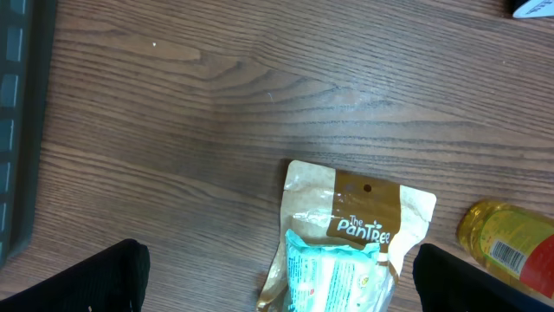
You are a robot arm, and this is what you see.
How far the fingers are from the packet at pixel column 344, row 208? No need to be exact.
Roughly 6 inches.
gripper to the bottle: go left or go right?
Right for the bottle.
So how far away from us is the bottle in this picture? No need to be exact.
The camera is 9 inches from the bottle.
